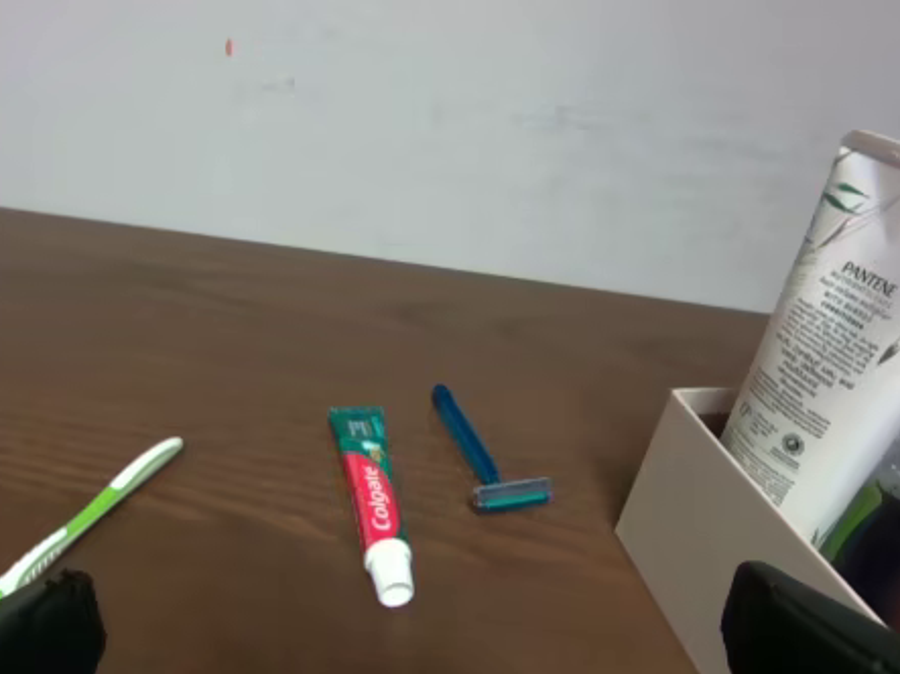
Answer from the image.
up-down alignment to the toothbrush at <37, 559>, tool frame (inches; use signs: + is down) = 5
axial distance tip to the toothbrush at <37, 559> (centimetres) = 15
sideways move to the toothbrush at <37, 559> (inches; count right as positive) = -6
